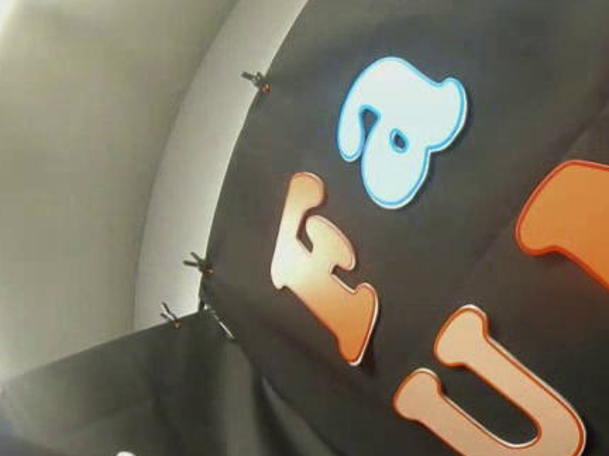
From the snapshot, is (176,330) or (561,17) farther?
(176,330)

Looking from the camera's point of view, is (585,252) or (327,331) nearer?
(585,252)

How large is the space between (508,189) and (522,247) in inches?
3.36

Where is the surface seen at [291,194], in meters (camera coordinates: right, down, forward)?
(-0.030, -0.076, 0.937)

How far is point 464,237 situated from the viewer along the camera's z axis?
1.892ft

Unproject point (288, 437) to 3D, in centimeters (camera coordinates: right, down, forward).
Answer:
(-9.0, 61.9, 112.9)

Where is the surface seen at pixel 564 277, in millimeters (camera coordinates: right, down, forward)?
(298, 62, 454)

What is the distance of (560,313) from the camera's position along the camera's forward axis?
0.459 meters

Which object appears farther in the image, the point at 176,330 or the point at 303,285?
the point at 176,330

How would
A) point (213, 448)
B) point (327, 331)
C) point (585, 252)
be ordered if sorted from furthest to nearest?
point (213, 448) → point (327, 331) → point (585, 252)

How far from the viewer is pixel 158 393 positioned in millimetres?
1222

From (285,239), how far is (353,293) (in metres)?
0.241

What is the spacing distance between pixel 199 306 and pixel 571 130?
1.316m

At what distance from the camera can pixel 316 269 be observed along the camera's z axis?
87.9 centimetres

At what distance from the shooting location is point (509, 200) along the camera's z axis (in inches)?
20.32

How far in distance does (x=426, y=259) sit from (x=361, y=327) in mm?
217

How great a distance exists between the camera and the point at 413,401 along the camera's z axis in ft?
2.250

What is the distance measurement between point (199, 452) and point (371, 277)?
0.778m

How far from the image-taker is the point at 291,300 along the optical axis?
0.977 metres

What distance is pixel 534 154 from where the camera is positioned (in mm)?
485

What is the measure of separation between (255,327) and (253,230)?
0.278m

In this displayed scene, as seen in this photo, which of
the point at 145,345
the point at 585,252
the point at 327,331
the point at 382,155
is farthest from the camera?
the point at 145,345

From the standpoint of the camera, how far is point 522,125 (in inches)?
19.72
